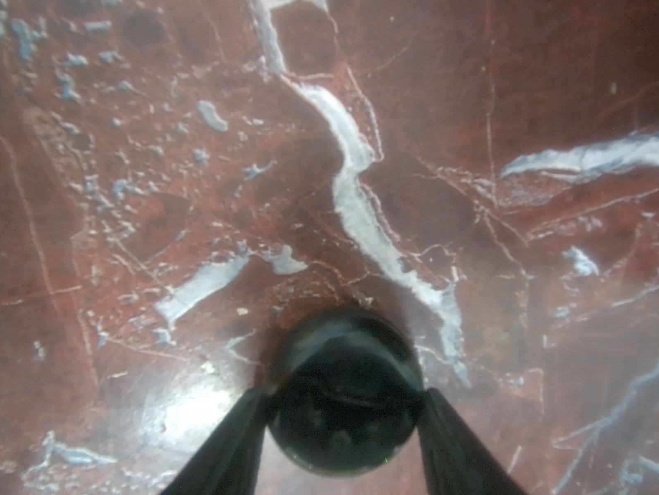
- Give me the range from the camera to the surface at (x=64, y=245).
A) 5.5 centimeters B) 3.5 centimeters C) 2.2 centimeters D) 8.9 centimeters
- D)
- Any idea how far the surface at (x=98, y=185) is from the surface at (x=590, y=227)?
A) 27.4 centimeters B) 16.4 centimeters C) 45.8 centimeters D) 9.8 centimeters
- B)
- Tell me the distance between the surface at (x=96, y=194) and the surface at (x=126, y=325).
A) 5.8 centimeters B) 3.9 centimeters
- B)
